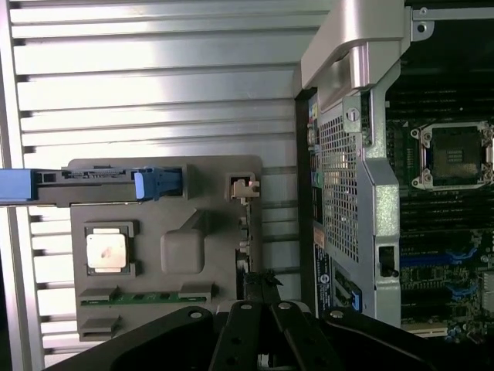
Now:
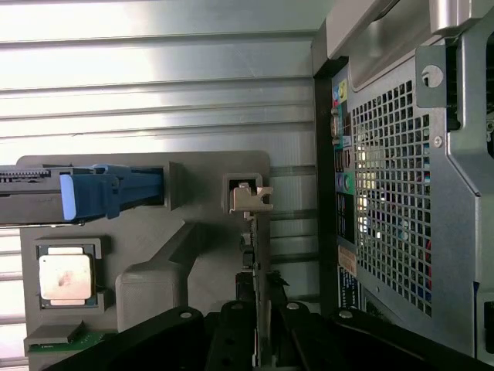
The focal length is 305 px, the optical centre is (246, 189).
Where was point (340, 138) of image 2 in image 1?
[313, 146]
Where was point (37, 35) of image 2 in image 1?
[83, 66]
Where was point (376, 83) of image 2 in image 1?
[333, 109]
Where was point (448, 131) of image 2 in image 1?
[363, 146]
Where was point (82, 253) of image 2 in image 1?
[119, 232]
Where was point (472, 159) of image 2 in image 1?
[375, 164]
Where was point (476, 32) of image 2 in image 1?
[380, 87]
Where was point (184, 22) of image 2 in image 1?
[196, 56]
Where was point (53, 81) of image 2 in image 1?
[95, 101]
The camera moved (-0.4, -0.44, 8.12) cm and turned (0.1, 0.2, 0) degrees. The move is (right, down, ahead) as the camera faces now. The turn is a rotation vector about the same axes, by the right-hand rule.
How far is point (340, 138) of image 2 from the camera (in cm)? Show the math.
In image 1: (313, 146)
Lens distortion: small
With the camera's turn undone = (313, 146) rotated by (-0.1, -0.2, 0) degrees = (312, 147)
Disparity in x = 312 - 340 = -28 px
Pixels from centre = 312 - 246 = 66 px
Depth = (focal length × move right - pixels from centre × move ahead) / disparity = (305 × (-0.4) - 66 × 8.12) / (-28) = (-122 - 535.92) / (-28) = -657.92 / (-28) = 23.5 cm
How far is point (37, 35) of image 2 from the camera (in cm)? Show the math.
In image 1: (83, 66)
Lens distortion: small
With the camera's turn undone = (83, 66) rotated by (-0.1, -0.2, 0) degrees = (82, 66)
Disparity in x = 82 - 37 = 45 px
Pixels from centre = 82 - 246 = -164 px
Depth = (focal length × move right - pixels from centre × move ahead) / disparity = (305 × (-0.4) - (-164) × 8.12) / 45 = (-122 - (-1331.68)) / 45 = 1209.68 / 45 = 26.9 cm
